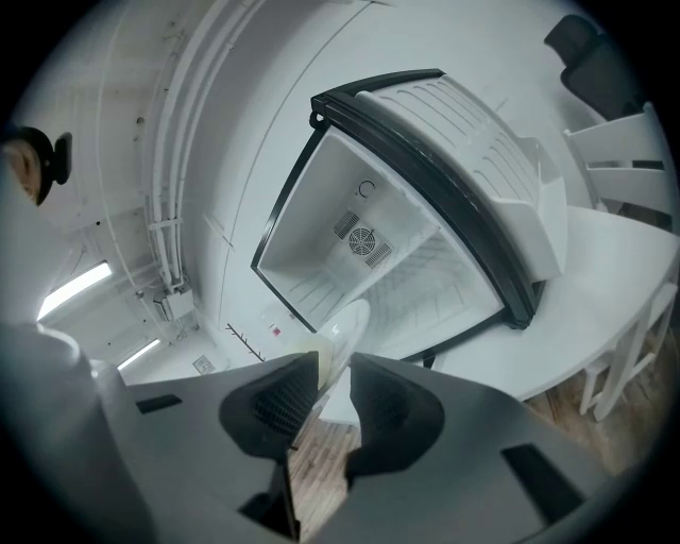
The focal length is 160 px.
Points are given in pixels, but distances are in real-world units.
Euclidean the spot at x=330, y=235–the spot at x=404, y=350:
39.0 centimetres
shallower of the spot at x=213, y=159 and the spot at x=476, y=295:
the spot at x=476, y=295
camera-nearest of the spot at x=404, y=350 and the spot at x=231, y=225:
the spot at x=404, y=350
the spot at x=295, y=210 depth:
33.3 centimetres
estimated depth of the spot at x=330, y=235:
51.1 centimetres
